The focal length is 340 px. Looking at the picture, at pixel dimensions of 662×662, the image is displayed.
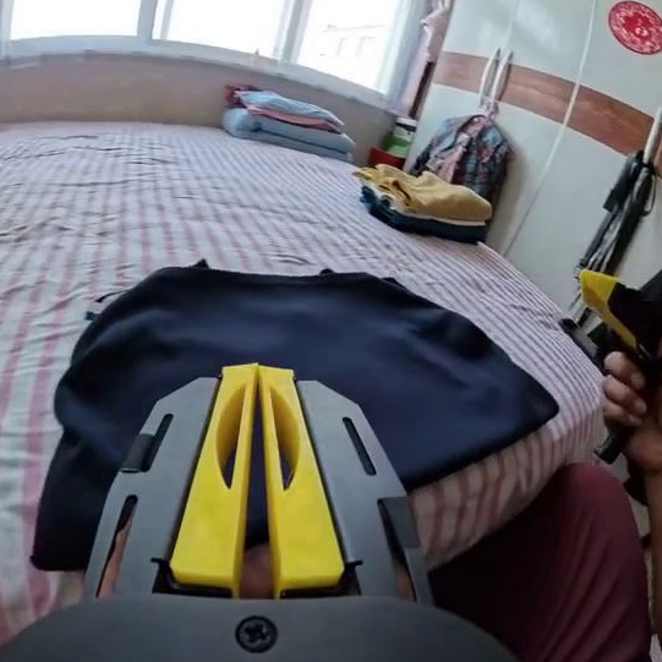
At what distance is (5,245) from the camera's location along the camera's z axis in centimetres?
42.1

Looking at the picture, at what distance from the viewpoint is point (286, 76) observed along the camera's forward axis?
2135mm

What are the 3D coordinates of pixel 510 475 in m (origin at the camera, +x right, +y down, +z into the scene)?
(0.255, 0.184, 0.422)

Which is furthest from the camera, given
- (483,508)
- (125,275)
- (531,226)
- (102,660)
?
(531,226)

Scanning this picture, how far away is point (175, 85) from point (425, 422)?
2.461 m

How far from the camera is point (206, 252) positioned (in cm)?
57.6

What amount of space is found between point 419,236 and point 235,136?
1.270 m

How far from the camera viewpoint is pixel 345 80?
100.50 inches

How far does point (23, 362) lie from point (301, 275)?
463 millimetres

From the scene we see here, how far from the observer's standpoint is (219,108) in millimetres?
2019

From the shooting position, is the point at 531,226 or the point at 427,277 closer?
the point at 427,277

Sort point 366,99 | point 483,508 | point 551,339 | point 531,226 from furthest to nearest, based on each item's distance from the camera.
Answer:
1. point 366,99
2. point 531,226
3. point 551,339
4. point 483,508

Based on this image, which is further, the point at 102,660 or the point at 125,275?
the point at 125,275

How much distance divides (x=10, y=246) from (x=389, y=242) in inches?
35.21

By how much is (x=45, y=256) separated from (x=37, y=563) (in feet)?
1.639

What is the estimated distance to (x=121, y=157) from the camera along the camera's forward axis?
0.970 meters

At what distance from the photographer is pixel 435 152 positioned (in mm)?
2138

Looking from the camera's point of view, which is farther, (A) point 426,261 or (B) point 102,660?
(A) point 426,261

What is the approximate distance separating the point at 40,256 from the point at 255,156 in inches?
46.37

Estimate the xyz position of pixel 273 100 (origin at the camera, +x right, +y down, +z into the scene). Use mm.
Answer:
(-254, -1312, 1723)

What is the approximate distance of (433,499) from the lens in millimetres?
334

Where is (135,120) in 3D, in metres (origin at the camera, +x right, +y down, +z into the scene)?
(-1.165, -1.415, 1.768)

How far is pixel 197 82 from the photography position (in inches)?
73.19
